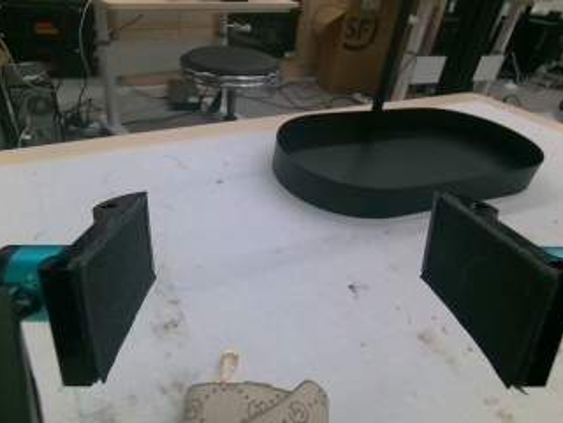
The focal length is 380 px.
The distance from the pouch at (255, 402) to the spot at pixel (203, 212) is 17.6 cm.
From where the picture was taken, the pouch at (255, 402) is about 15.8 cm away.
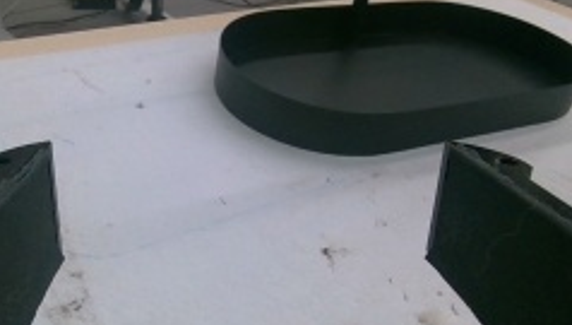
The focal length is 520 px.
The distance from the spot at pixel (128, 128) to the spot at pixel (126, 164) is 3.6 cm.
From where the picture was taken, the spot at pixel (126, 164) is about 27.8 cm away.
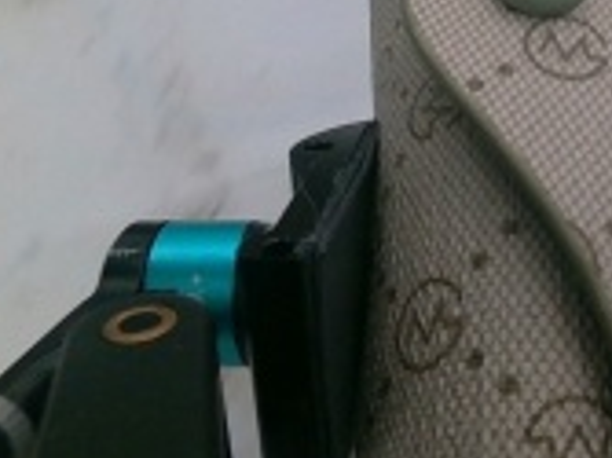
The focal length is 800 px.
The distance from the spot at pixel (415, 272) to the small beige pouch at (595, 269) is 2.0 cm.
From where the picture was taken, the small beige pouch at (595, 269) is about 7.5 cm away.
